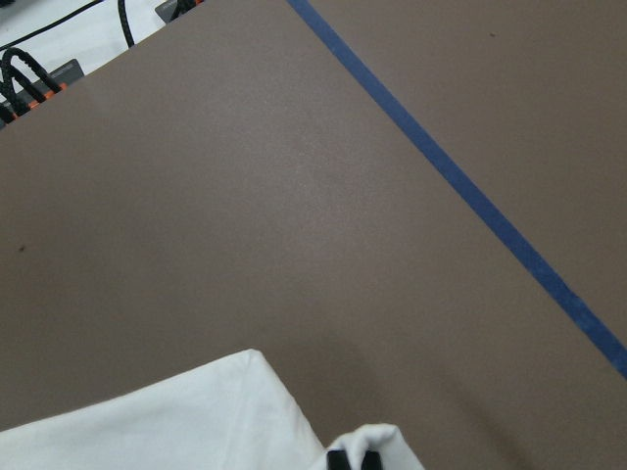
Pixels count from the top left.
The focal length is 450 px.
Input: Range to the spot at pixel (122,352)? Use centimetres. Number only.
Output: 22.8
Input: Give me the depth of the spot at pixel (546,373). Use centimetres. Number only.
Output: 20.8
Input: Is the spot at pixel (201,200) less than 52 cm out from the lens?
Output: Yes.
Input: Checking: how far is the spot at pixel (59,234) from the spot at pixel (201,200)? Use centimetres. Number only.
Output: 8.2
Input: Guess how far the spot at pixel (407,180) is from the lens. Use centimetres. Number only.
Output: 24.4
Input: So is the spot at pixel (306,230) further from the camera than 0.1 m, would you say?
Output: Yes.
